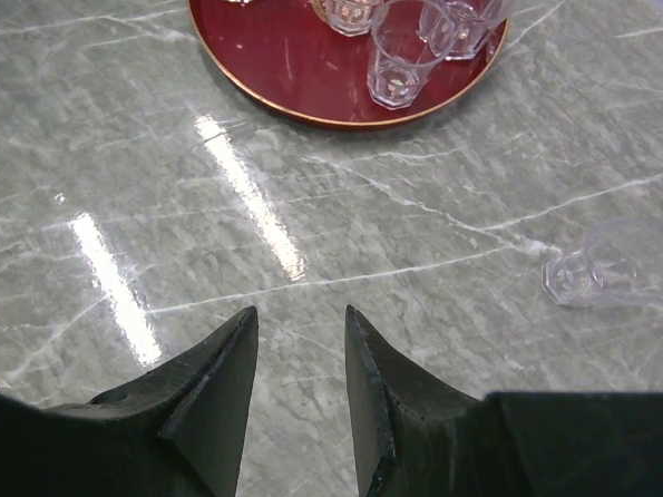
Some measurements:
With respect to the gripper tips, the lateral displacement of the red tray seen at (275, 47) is 1.3 inches left.
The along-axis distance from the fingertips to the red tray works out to 13.2 inches.
